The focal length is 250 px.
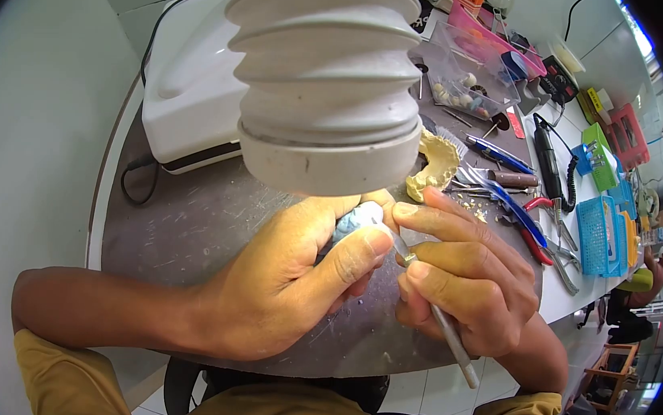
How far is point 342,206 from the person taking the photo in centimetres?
12.4

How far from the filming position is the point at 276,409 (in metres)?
0.245

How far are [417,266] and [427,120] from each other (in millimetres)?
176

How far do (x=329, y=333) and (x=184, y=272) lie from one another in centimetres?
12.0

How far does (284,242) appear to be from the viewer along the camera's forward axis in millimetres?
108

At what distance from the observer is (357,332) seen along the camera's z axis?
17.2 centimetres

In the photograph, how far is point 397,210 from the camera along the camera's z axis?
12.9 cm

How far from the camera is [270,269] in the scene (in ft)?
0.339

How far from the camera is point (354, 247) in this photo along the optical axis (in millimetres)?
114

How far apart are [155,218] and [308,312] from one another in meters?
0.153

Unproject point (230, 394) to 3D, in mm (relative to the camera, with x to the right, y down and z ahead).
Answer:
(-160, 300, 289)

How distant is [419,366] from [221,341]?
0.167 m

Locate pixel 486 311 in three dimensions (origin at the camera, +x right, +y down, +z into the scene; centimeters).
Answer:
(6.3, 4.0, 7.8)

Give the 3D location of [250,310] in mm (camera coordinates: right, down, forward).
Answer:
(-36, 46, 99)

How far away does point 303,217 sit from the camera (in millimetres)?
115

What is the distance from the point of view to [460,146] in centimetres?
21.4
